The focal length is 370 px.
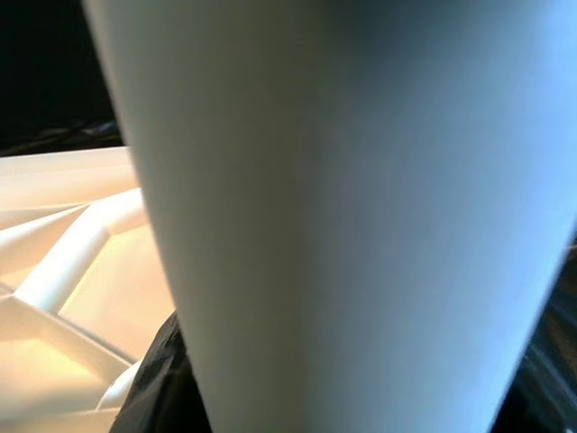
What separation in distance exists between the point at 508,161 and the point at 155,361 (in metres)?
0.065

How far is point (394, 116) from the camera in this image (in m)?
0.043

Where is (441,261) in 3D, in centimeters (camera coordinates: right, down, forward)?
(2.1, 0.7, 5.1)

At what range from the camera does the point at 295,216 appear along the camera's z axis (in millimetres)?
49

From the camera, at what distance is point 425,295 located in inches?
2.08

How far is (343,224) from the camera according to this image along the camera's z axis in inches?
1.90

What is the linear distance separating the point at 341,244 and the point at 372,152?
1.3 cm

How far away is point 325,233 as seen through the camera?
4.9 cm

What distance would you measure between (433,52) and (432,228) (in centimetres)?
2.2

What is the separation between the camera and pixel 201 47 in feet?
0.143

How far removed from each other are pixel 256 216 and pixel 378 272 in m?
0.019

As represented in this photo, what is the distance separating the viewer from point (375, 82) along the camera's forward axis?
0.138 feet

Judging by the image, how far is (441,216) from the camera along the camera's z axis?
0.157 ft

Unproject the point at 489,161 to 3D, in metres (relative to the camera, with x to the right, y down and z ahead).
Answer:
(0.026, -0.007, 0.046)

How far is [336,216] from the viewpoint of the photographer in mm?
48

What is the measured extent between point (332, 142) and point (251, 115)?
0.036 ft

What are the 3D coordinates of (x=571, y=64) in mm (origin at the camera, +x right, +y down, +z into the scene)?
(35, -18, 44)
